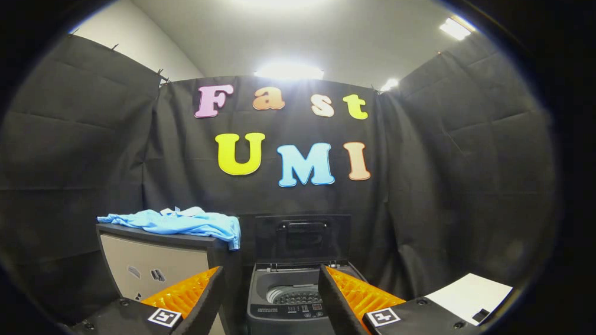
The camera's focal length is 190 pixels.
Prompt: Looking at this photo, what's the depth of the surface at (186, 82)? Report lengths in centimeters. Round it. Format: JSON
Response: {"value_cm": 120}

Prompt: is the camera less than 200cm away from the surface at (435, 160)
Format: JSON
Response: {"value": true}

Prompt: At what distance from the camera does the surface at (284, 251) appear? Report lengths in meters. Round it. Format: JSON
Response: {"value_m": 0.62}

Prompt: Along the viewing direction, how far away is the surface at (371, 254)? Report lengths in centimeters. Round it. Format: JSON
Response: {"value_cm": 116}

